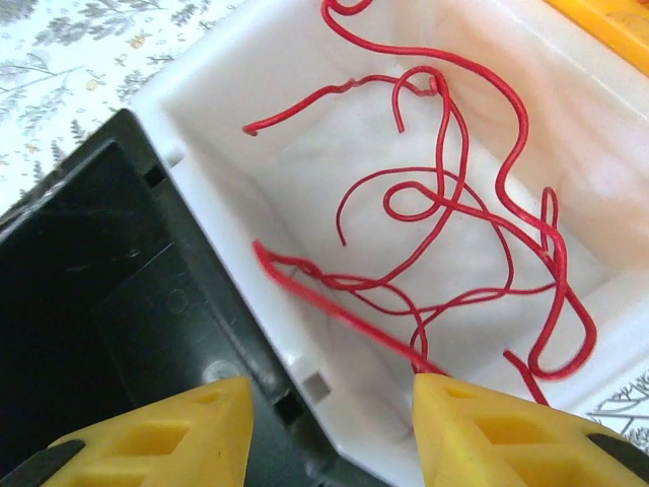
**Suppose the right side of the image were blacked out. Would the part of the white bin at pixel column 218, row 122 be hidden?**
no

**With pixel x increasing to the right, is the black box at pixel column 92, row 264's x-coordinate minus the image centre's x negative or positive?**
negative

